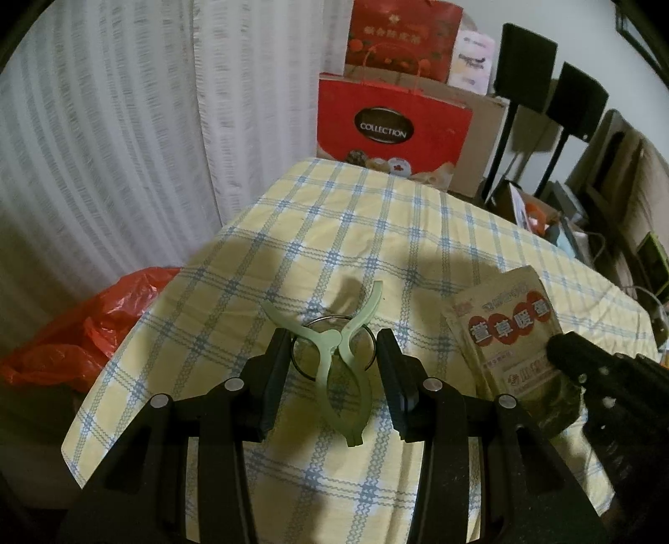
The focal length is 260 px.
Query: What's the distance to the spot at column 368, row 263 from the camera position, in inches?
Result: roughly 7.1 in
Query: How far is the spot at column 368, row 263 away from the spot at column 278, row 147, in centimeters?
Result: roughly 27.1 cm
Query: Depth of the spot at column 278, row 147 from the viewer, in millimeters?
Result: roughly 355 mm
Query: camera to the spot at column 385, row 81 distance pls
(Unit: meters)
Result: roughly 0.427 m
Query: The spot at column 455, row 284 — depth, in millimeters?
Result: roughly 174 mm
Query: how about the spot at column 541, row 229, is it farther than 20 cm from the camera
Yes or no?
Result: yes
